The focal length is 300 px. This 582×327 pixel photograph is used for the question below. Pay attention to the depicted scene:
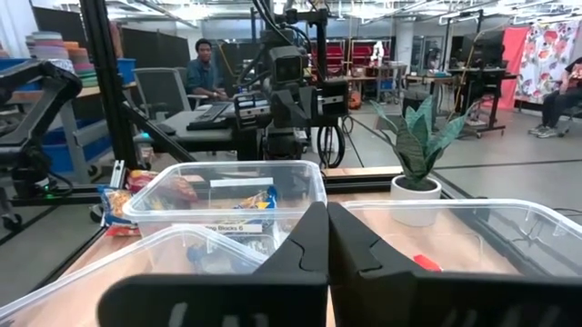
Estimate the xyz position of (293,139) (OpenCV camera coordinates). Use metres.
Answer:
(-0.006, -0.059, 0.667)

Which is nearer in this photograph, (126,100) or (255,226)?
(255,226)

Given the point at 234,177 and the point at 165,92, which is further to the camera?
the point at 165,92

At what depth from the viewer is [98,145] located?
261.8 cm

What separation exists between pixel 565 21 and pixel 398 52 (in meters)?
2.58

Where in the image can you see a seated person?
(202, 70)

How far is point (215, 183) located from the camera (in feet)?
1.68

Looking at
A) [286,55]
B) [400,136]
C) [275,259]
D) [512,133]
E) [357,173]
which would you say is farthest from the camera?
[512,133]

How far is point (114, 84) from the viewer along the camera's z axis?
2.039 feet

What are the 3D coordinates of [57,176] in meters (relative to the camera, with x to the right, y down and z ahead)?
(-0.617, 0.028, 0.755)

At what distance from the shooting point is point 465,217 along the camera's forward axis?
0.37m

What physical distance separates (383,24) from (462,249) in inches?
226.09

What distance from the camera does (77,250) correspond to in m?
0.53

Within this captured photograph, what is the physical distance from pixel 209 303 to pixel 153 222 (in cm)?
36.7

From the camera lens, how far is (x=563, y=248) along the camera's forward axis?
316mm

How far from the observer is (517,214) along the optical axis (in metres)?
0.36

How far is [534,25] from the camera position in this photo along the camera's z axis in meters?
5.00

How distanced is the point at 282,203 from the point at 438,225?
0.845 feet
